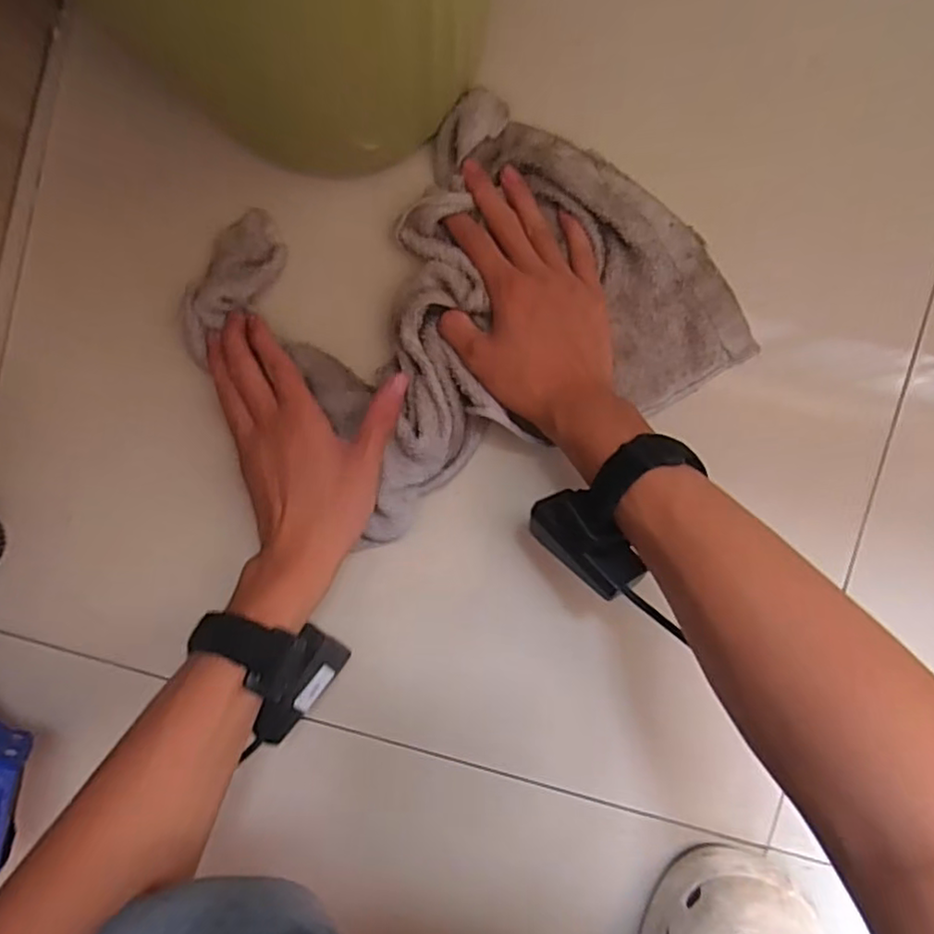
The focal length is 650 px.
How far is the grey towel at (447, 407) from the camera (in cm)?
41.1
